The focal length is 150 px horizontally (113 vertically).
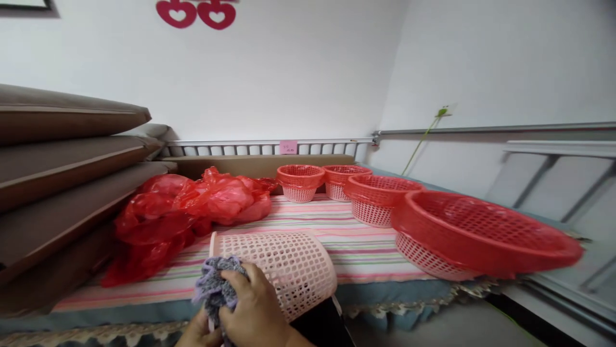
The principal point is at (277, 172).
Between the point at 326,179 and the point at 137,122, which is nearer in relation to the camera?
the point at 137,122

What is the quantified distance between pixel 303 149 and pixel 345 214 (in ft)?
2.390

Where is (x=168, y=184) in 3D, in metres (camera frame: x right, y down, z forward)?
(-0.426, 0.061, 0.591)

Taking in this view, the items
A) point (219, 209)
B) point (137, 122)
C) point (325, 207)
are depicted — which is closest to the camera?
point (219, 209)

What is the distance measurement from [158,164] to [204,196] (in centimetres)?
55.6

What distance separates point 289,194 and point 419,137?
4.204 ft

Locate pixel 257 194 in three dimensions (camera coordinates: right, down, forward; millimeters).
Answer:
(-106, 160, 828)

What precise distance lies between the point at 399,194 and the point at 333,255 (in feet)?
1.338

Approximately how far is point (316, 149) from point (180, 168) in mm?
1279

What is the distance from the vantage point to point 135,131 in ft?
3.197

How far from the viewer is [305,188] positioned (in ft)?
2.841

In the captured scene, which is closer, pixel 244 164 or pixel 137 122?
pixel 137 122

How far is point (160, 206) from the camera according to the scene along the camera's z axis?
0.516 metres

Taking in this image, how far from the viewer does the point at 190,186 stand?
0.593m

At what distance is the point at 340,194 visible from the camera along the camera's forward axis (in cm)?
100.5

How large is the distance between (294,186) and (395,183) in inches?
21.26

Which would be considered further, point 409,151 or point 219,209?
point 409,151

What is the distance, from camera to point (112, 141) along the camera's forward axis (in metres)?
0.659

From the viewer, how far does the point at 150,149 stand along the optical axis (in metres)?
0.765

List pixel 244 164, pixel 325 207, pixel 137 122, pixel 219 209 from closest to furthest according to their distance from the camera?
pixel 219 209, pixel 137 122, pixel 325 207, pixel 244 164

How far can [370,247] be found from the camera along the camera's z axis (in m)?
0.590

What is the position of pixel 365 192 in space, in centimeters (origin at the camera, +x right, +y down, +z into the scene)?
(39.8, 11.8, 67.5)

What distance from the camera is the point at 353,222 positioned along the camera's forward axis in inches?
30.11
